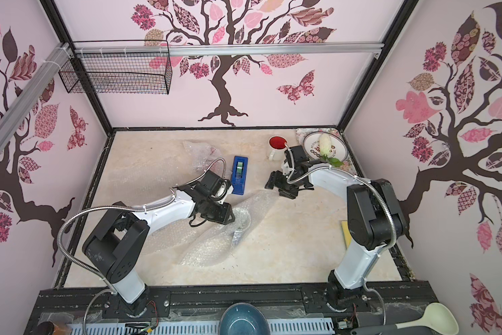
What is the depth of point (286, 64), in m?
1.035
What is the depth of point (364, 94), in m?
1.087
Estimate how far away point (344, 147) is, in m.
1.126
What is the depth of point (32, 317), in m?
0.732
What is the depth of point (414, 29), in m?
0.847
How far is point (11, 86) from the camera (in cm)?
67.7
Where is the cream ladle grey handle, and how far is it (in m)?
(439, 318), 0.714 m
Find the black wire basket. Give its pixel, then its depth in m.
(138, 73), 0.806 m
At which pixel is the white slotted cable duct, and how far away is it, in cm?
(197, 328), 71.4 cm
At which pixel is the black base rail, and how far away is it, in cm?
(405, 306), 74.5 cm
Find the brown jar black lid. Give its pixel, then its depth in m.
(52, 334), 0.631 m
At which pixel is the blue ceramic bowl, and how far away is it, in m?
(241, 322), 0.710 m
